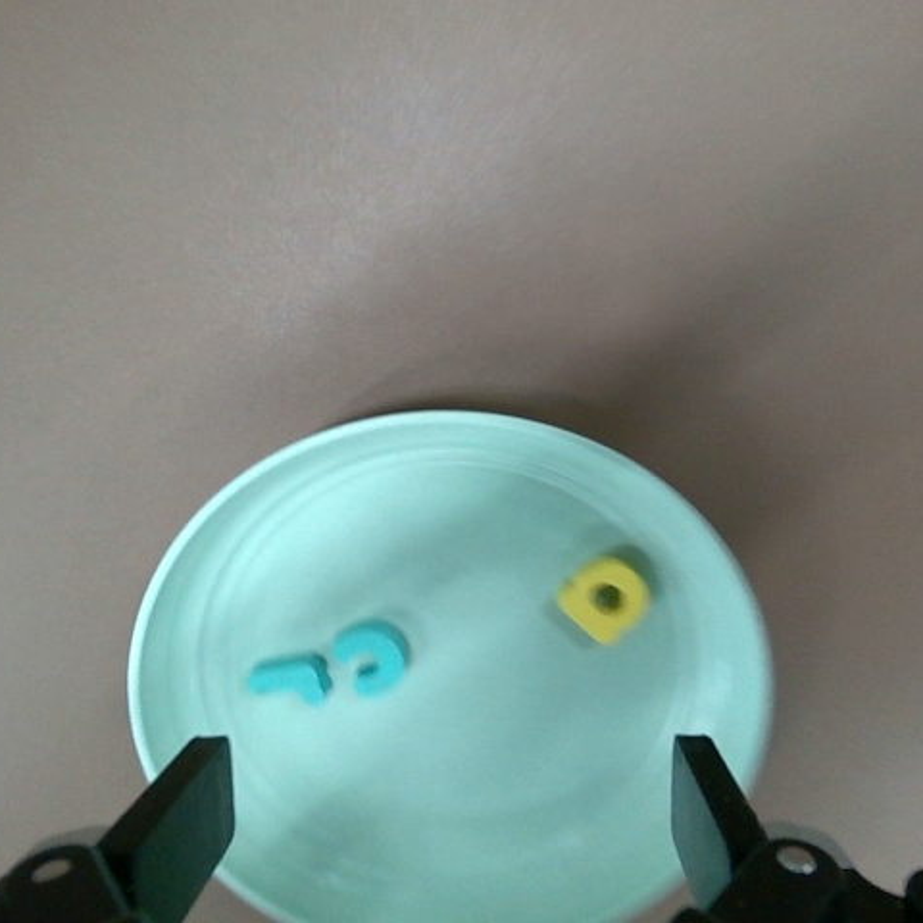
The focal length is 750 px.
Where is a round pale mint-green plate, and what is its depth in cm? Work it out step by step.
Position in the image: (227, 558)
Opposite edges: (129, 667), (770, 667)
Size in pixels = 770 - 129 = 641 px
Real size ~ 19.3 cm
Distance = focal length * real size / size in pixels = 750 * 19.3 / 641 = 22.6 cm
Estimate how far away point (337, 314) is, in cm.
21.9
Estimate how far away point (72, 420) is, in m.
0.22
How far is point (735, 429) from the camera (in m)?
0.23
